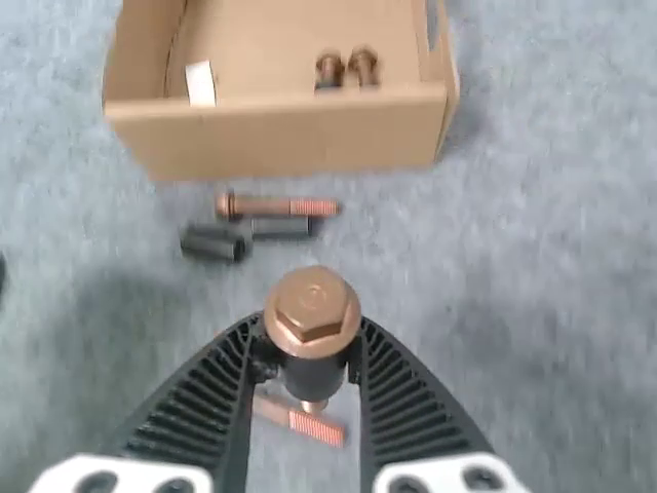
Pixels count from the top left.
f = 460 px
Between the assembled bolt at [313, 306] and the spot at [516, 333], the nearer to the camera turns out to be the assembled bolt at [313, 306].
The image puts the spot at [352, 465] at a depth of 9.3 in.
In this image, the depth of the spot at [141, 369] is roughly 10.3 in.
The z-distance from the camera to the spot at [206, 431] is 3.3 in.
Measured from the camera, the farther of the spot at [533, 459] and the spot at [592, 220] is the spot at [592, 220].
